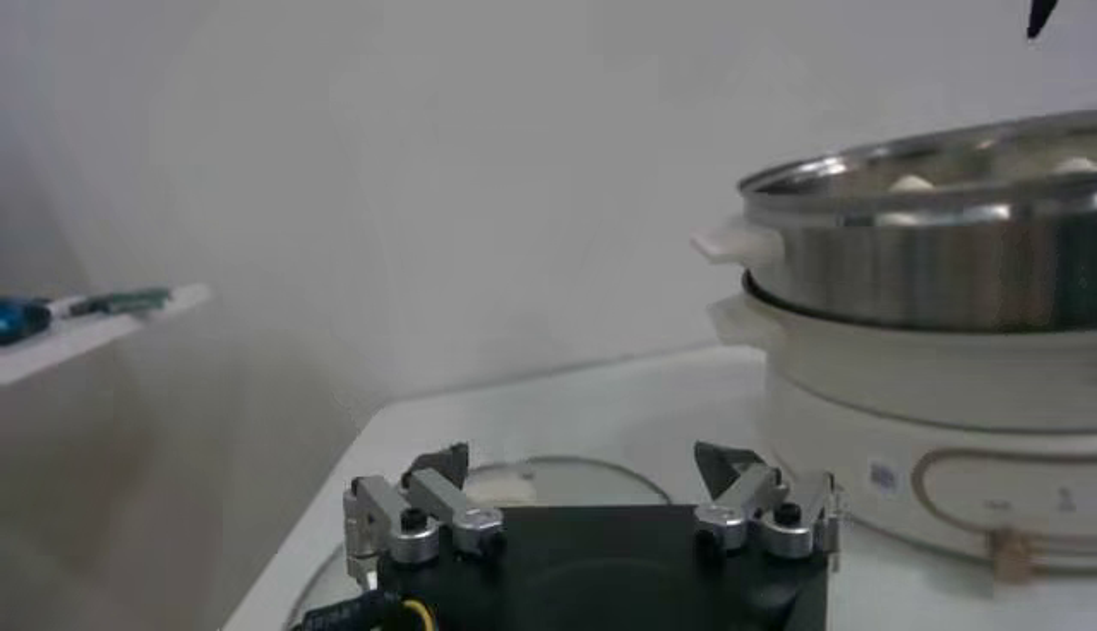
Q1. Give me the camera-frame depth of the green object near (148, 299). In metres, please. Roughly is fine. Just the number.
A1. 0.50

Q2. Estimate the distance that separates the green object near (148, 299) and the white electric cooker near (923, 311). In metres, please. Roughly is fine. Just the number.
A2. 0.60

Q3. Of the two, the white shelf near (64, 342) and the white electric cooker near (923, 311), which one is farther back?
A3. white shelf

